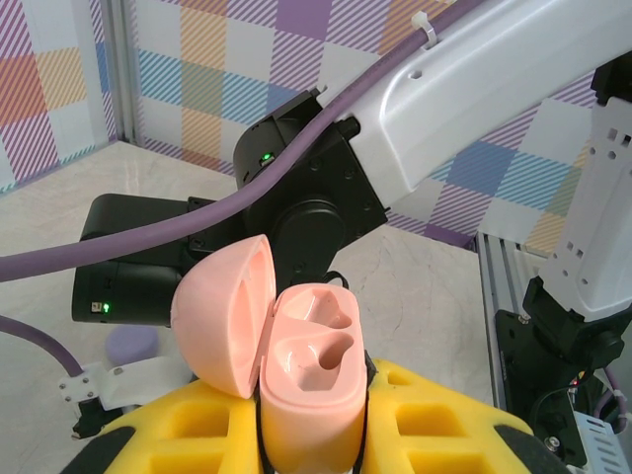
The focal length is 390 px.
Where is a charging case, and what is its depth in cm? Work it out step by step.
Position in the image: (311, 380)
Opposite edges: (208, 257), (362, 438)
Span in pixels = √((362 - 208)² + (438 - 257)²) = 238 px
Real span ≈ 4.4 cm
Distance = focal length · real span / span in pixels = 390 · 4.4 / 238 = 7.2 cm
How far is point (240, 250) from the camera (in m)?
0.08
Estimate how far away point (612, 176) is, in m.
0.27
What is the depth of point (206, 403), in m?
0.07
